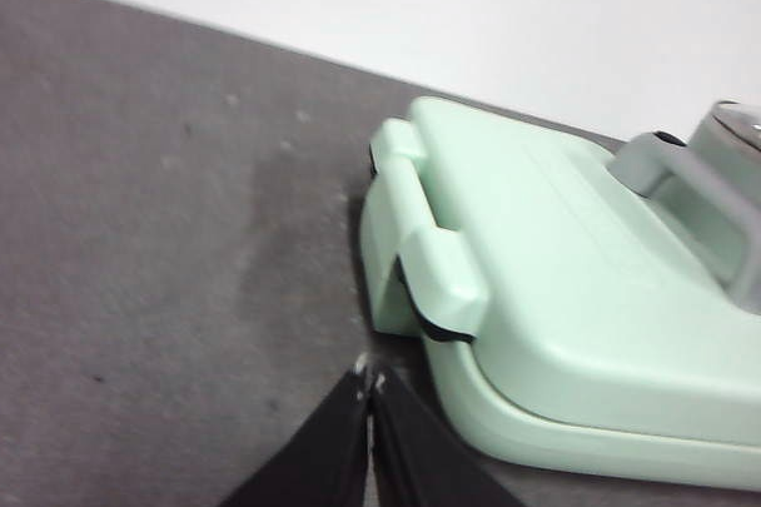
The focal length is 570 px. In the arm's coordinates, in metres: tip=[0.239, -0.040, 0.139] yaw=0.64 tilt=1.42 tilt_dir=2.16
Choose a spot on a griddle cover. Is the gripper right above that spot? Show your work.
Griddle cover: at (586, 269)
Going straight down, the gripper lands: below the image
Offset right in the image ≈ 0.110 m
Offset up in the image ≈ 0.129 m
Image right, in the arm's axes = (cos(yaw), sin(yaw)) = (cos(0.64), sin(0.64)) = (0.802, 0.597)
Image up, in the arm's axes = (-sin(yaw), cos(yaw)) = (-0.597, 0.802)
Move = offset right × image right + offset up × image up = 0.110 × (0.802, 0.597) + 0.129 × (-0.597, 0.802) = (0.011, 0.169) m
Target = tip + move = (0.239, -0.040) + (0.011, 0.169) = (0.250, 0.129) m
Distance to move = √(0.011² + 0.169²) = 0.169 m
Lined up (within 0.02 m)? 0.169 ≥ 0.02, so no
